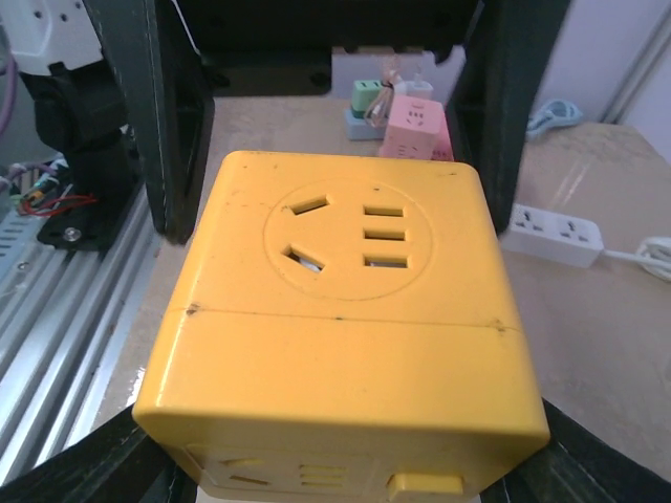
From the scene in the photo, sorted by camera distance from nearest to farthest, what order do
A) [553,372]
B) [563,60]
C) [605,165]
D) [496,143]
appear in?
[496,143]
[553,372]
[605,165]
[563,60]

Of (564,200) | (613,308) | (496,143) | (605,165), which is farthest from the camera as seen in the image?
(605,165)

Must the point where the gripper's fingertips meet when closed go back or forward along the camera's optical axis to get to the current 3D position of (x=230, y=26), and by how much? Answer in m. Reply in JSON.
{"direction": "forward", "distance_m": 0.039}

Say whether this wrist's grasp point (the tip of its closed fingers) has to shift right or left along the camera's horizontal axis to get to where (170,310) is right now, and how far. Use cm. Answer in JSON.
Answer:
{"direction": "left", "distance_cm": 2.6}

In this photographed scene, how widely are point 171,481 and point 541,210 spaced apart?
19.24 inches

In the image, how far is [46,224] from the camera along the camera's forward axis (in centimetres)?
41.2

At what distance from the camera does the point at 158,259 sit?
40.9cm

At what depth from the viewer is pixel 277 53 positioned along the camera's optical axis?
14.8 cm

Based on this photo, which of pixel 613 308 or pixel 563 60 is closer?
pixel 613 308

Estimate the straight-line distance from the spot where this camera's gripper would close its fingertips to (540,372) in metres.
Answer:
0.331

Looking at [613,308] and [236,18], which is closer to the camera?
[236,18]

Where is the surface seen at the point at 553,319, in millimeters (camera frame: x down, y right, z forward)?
(69, 215, 404)

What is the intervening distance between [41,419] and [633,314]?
541 mm

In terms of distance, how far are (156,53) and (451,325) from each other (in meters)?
0.098

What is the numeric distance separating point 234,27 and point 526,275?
403 millimetres

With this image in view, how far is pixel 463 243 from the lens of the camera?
0.074 m

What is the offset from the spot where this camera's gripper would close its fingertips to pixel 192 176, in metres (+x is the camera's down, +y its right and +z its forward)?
(-0.055, -0.044, 0.028)

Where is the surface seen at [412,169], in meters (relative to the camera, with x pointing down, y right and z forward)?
(-0.017, 0.016, 0.088)

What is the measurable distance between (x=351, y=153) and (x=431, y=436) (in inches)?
21.12

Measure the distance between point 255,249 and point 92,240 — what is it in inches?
16.07

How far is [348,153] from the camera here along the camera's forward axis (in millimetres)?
567

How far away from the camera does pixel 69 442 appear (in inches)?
11.49

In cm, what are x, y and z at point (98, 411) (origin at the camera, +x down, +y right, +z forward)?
(12.1, -17.8, 30.4)

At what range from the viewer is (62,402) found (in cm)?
31.2

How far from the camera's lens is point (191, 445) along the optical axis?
62 mm

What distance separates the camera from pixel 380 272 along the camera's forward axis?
6.9 cm

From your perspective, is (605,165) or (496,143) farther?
(605,165)
